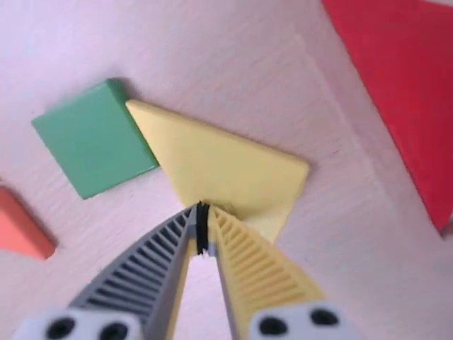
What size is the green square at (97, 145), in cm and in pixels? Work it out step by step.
Real size ≈ 3.5 cm
Opposite edges: (74, 99), (116, 184)
Size in the image = √((116 - 74)² + (184 - 99)²) = 95 px
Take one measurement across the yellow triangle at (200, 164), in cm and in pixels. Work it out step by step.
Real size ≈ 6.1 cm
Opposite edges: (147, 142), (293, 203)
Size in the image = √((293 - 147)² + (203 - 142)²) = 158 px
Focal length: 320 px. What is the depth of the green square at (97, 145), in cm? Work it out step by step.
Distance = focal length × real size / size in the image = 320 × 3.5 / 95 = 11.8 cm
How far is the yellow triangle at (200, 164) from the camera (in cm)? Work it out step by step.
Distance = focal length × real size / size in the image = 320 × 6.1 / 158 = 12.4 cm
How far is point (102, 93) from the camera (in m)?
0.112
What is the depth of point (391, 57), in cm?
10.3
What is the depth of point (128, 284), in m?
0.084
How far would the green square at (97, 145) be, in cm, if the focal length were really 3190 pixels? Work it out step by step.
Distance = focal length × real size / size in the image = 3190 × 3.5 / 95 = 117.5 cm
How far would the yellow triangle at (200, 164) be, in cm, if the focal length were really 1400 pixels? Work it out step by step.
Distance = focal length × real size / size in the image = 1400 × 6.1 / 158 = 54.1 cm
